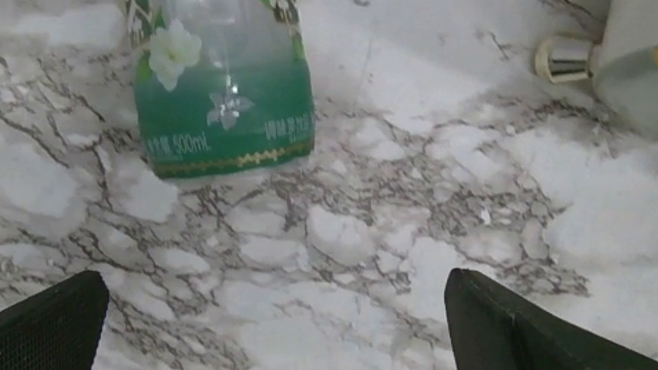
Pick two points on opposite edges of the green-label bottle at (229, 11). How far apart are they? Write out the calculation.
Physical size ≈ 5.9 cm
Edges: (126, 27), (296, 2)
Size in pixels = √((296 - 126)² + (27 - 2)²) = 172 px
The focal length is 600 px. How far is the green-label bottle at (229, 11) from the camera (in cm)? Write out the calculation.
Distance = focal length · physical size / size in pixels = 600 · 5.9 / 172 = 20.6 cm
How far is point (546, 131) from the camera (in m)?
0.322
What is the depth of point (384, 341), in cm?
30.2
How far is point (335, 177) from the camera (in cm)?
28.2
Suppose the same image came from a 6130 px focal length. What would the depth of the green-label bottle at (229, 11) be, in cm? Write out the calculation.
Distance = focal length · physical size / size in pixels = 6130 · 5.9 / 172 = 210.3 cm
